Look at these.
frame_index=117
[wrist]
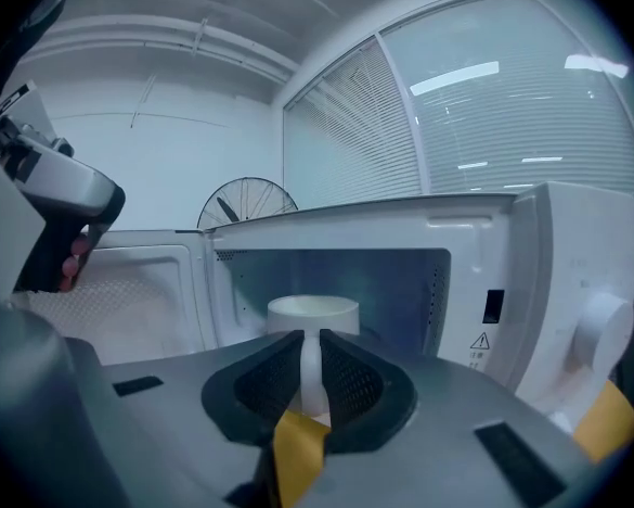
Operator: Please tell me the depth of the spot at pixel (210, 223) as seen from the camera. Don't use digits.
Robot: One hundred one centimetres
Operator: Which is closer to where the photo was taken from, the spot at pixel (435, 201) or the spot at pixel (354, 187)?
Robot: The spot at pixel (435, 201)
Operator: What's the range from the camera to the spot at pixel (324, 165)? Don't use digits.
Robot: One hundred centimetres
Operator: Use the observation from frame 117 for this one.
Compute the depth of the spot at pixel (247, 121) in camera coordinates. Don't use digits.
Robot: One hundred thirty-two centimetres
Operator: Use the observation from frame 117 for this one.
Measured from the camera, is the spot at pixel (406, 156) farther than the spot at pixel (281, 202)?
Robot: No
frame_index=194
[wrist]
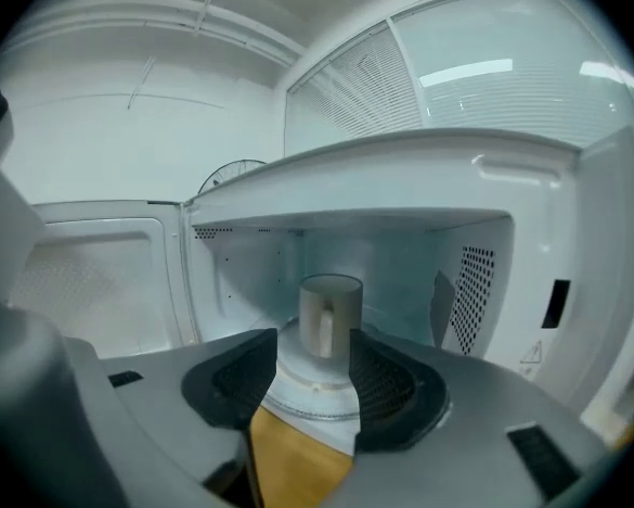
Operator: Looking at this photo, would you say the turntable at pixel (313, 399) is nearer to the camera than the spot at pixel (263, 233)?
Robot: Yes
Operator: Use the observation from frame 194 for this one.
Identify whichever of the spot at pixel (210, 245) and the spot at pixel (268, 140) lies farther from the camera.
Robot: The spot at pixel (268, 140)
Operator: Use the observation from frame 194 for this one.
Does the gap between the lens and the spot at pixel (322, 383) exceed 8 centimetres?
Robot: Yes
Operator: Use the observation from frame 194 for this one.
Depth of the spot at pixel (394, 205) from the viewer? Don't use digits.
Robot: Seven centimetres
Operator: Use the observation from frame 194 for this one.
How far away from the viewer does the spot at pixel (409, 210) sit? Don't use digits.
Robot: Seven centimetres
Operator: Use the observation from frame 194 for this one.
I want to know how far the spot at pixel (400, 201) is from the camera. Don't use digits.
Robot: Seven centimetres
